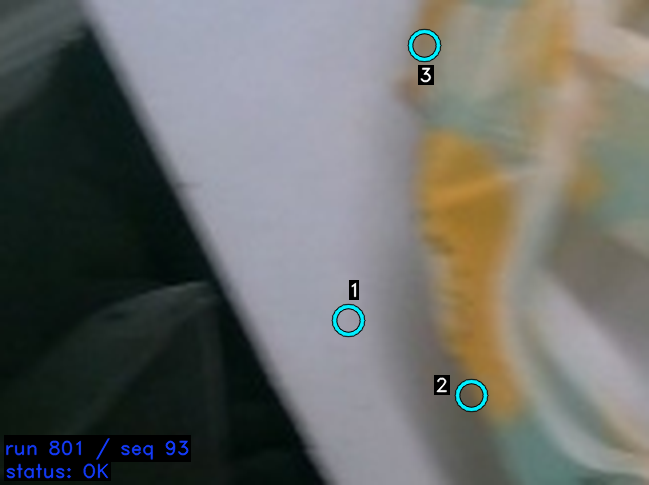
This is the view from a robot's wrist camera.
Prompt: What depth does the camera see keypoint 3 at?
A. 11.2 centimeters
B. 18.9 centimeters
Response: B

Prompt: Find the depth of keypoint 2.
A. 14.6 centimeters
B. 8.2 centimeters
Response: A

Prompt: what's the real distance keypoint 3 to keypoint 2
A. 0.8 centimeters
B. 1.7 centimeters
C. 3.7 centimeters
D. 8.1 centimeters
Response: D

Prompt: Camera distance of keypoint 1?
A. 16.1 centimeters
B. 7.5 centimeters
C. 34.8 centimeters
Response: A

